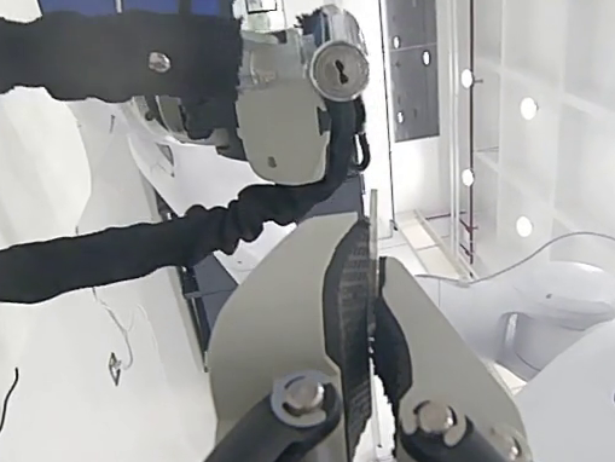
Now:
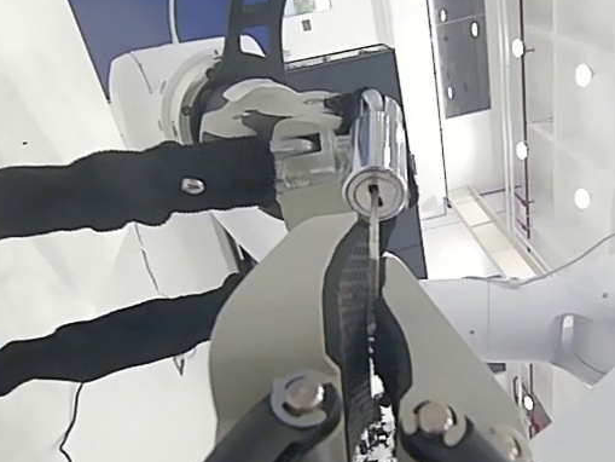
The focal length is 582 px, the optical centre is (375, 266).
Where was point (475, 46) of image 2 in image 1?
[426, 74]
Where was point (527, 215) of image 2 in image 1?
[470, 241]
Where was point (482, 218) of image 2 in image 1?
[427, 241]
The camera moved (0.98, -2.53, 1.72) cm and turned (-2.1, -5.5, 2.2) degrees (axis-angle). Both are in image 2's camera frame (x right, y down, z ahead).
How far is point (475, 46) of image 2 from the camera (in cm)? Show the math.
Match in image 1: (426, 74)
Lens distortion: small
With the camera's turn undone = (426, 74) rotated by (2.1, 5.5, -2.2) degrees = (476, 44)
Disparity in y = 44 - 46 = -2 px, too small to triangulate
Depth by eye ≈ 645.0 cm
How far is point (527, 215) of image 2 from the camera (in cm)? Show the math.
Match in image 1: (470, 241)
Lens distortion: small
With the camera's turn undone = (470, 241) rotated by (2.1, 5.5, -2.2) degrees = (527, 214)
Disparity in y = 214 - 215 = -1 px, too small to triangulate
Depth by eye ≈ 693.7 cm
